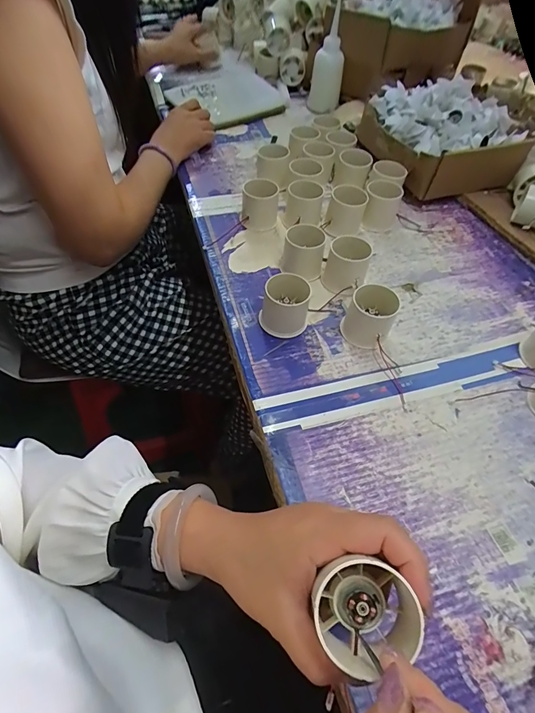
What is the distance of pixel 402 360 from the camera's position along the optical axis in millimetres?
433

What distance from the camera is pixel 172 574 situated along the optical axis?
253 millimetres

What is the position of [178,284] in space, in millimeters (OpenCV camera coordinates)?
(-158, -125, 675)

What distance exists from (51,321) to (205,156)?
0.385 metres

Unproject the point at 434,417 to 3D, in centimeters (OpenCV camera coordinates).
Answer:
(16.8, 6.3, 39.0)

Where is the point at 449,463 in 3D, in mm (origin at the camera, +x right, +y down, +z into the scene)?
(169, 101, 360)

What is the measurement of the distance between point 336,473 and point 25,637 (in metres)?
0.252

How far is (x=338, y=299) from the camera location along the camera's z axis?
1.586 feet

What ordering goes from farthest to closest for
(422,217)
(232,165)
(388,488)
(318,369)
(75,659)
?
(232,165) → (422,217) → (318,369) → (388,488) → (75,659)

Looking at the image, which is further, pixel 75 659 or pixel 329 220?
pixel 329 220

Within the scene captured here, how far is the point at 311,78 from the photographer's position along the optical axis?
0.797 m

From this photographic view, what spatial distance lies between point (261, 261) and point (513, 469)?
370 millimetres

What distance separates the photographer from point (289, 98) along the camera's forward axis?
0.819m

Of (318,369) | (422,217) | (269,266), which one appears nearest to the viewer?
(318,369)

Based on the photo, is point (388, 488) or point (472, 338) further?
point (472, 338)

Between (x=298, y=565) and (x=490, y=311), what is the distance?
41.2 cm

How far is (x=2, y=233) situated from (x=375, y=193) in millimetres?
512

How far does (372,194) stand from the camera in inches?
21.82

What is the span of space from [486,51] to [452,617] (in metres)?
1.287

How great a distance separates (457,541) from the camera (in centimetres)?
31.8

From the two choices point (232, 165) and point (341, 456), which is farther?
point (232, 165)

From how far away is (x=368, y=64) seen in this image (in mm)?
754

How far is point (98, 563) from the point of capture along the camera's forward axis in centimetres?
27.4
